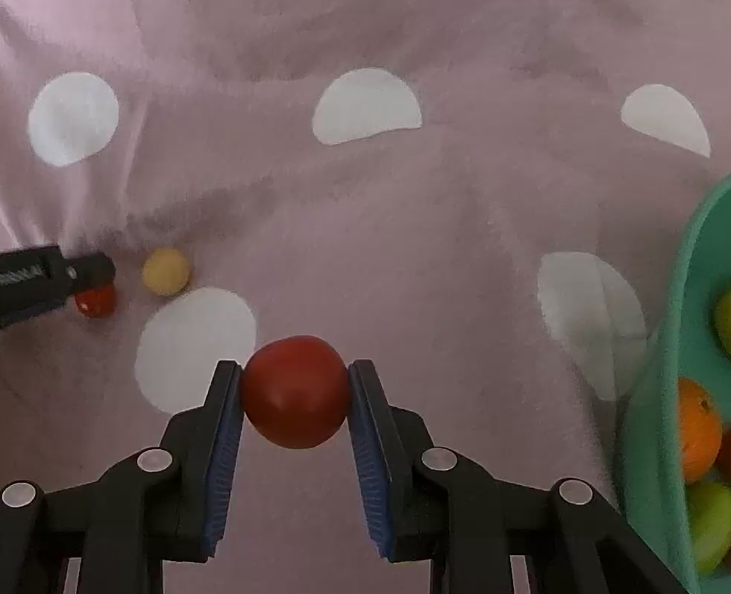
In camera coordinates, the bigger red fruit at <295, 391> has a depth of 0.11 m.
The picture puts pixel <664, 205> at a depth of 0.20 m.
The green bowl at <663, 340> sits 0.10 m from the camera.
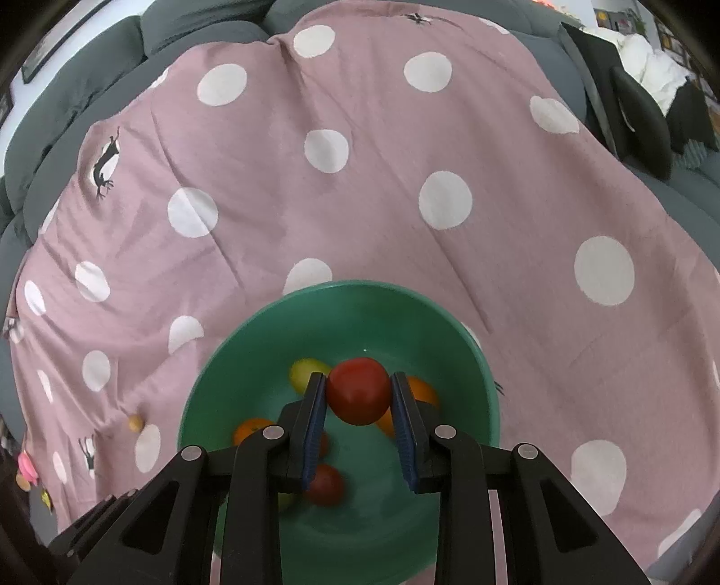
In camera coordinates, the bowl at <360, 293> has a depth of 0.20 m.
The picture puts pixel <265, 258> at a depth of 0.35 m.
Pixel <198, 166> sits 0.26 m from the camera.
